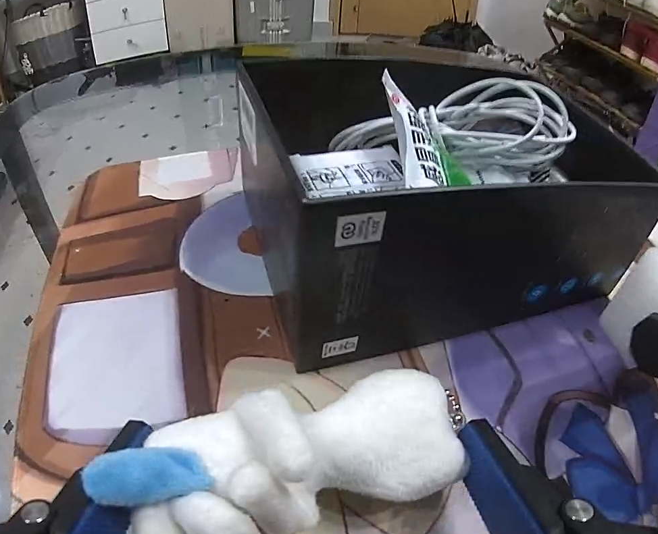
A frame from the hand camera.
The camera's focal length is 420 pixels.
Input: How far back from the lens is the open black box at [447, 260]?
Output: The distance from the camera to the open black box at [447, 260] is 4.8 inches.
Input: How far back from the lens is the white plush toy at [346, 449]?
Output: The distance from the camera to the white plush toy at [346, 449] is 3.7 inches.
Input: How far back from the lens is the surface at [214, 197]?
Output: The distance from the camera to the surface at [214, 197] is 8.6 inches.
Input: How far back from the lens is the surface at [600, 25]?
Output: The distance from the camera to the surface at [600, 25] is 47.5 inches.
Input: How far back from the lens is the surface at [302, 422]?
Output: The distance from the camera to the surface at [302, 422] is 3.9 inches.
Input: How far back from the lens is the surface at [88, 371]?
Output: The distance from the camera to the surface at [88, 371] is 5.4 inches.
